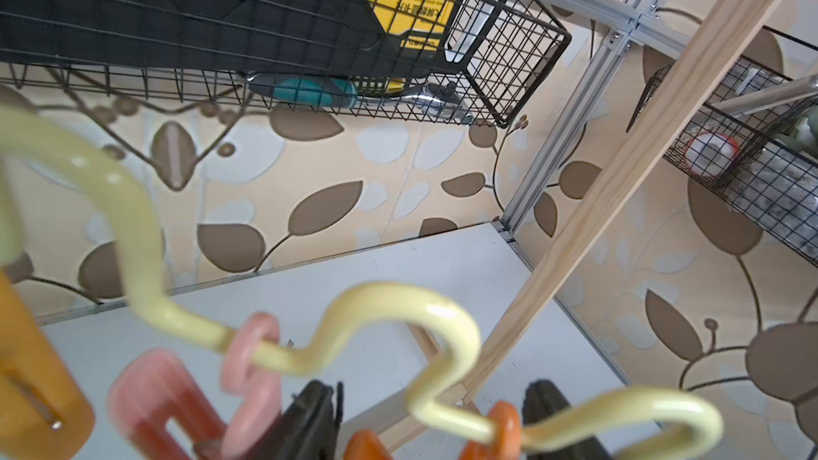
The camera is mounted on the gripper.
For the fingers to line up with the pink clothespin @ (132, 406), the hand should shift three inches left.
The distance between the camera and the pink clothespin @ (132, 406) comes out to three inches.
